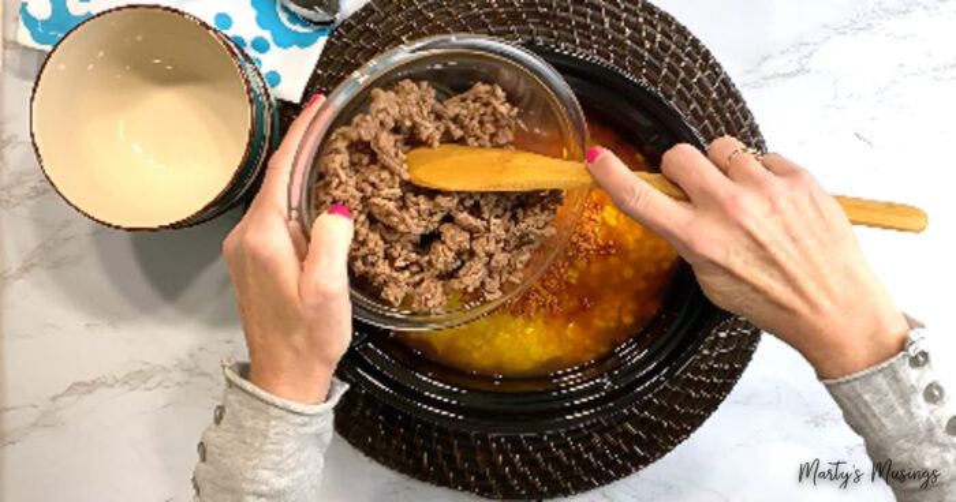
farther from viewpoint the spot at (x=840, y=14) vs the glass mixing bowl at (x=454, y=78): The spot at (x=840, y=14)
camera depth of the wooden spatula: 62 cm
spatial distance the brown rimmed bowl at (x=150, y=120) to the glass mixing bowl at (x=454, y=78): 21 cm
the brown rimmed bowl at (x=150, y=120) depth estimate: 74 cm
